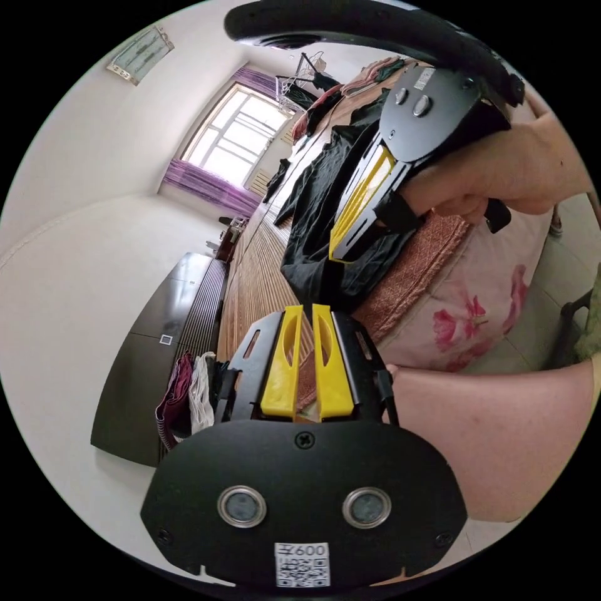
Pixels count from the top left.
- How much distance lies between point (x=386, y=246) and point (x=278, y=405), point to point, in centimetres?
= 25.9
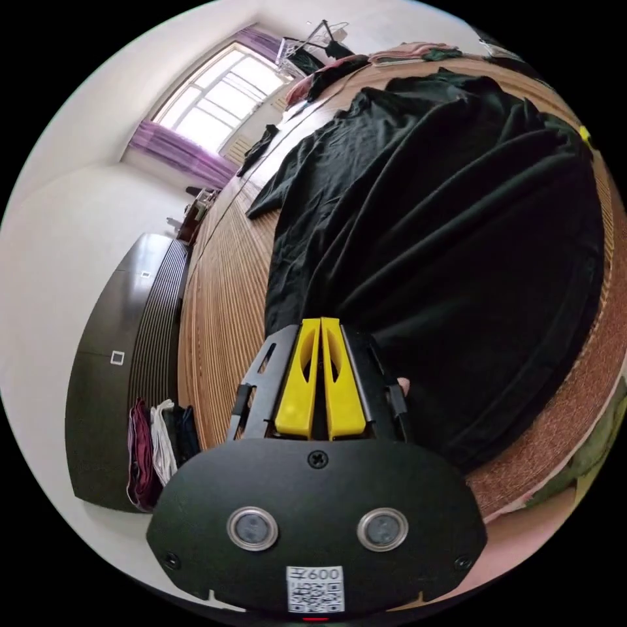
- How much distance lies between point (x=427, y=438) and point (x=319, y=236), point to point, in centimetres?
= 29.9
